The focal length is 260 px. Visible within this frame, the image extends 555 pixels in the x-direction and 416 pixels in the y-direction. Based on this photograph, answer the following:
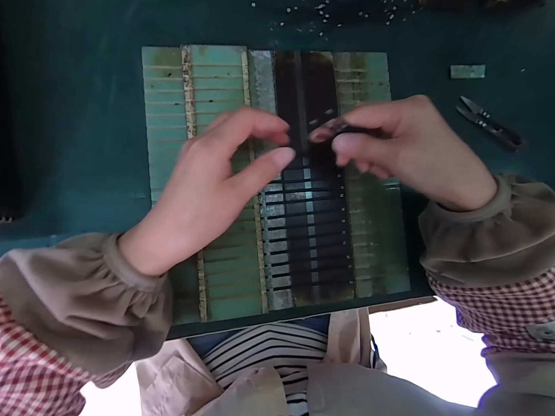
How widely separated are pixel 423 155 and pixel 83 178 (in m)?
0.293

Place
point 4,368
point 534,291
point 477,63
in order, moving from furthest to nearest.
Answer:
point 477,63 → point 534,291 → point 4,368

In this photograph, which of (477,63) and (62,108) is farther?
(477,63)

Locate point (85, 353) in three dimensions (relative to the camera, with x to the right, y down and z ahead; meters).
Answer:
(-0.118, 0.090, 0.158)

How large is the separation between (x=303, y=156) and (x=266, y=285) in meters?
0.139

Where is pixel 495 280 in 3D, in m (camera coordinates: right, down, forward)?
(0.181, 0.061, 0.212)

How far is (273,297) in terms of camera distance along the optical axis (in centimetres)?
25.7

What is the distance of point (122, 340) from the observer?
17.0 cm

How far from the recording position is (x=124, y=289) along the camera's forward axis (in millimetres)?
166

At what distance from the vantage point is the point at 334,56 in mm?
279

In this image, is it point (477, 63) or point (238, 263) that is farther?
point (477, 63)

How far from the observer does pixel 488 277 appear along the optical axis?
21.3 cm

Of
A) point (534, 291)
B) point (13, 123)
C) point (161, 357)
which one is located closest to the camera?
point (534, 291)

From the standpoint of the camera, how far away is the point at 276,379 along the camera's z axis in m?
0.222

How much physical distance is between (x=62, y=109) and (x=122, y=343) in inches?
8.52

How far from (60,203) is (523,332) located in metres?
0.447

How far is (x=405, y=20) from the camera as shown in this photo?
295 millimetres

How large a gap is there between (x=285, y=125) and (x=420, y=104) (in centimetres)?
10.0

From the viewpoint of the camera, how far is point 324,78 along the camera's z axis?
0.275m

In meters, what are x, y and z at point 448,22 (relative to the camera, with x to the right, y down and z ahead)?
(0.203, -0.220, 0.303)

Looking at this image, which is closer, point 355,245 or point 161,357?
point 355,245

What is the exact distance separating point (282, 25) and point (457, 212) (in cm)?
25.4

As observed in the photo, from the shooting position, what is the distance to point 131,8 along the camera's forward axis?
254 mm
